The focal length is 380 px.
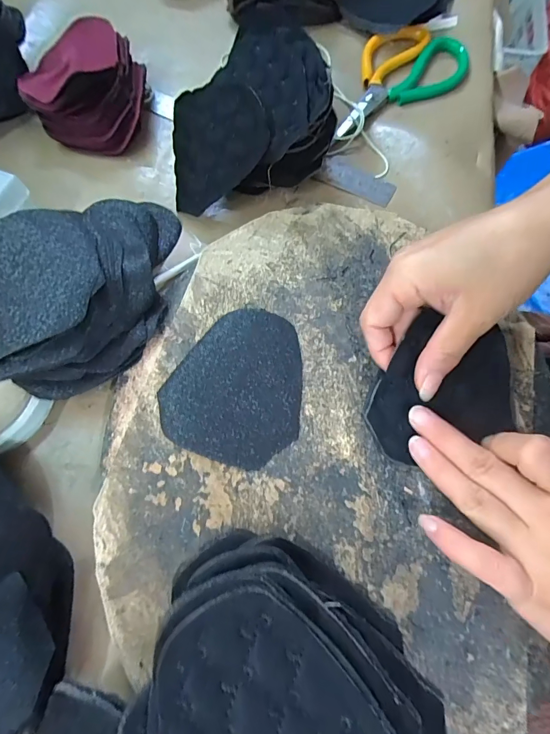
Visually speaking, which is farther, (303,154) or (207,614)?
(303,154)

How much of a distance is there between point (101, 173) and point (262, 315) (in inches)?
8.07

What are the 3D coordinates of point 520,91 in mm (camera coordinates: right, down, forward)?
(258, -290, 403)

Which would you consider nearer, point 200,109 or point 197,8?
point 200,109

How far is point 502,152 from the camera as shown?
0.406 metres

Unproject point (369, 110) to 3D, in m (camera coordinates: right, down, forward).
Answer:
(0.088, -0.239, 0.356)

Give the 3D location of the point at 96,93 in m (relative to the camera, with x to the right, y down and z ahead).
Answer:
(-0.146, -0.224, 0.314)

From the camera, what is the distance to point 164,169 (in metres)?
0.336

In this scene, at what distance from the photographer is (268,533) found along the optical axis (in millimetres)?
221

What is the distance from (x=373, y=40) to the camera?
0.386 meters

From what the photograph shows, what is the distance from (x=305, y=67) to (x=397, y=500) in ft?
1.042

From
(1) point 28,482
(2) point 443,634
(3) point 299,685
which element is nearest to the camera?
(3) point 299,685

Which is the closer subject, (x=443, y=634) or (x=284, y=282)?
(x=443, y=634)

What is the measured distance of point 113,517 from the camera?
0.225 meters

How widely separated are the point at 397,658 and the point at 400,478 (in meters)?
0.088

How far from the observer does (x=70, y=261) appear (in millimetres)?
240

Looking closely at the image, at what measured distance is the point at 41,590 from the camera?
199mm

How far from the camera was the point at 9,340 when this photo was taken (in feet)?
0.709

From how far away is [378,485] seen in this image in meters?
0.230

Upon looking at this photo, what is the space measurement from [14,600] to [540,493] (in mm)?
267

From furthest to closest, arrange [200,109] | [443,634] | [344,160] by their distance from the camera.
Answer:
[344,160] → [200,109] → [443,634]

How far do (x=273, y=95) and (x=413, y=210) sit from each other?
14.3 cm

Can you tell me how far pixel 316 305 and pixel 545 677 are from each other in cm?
24.2
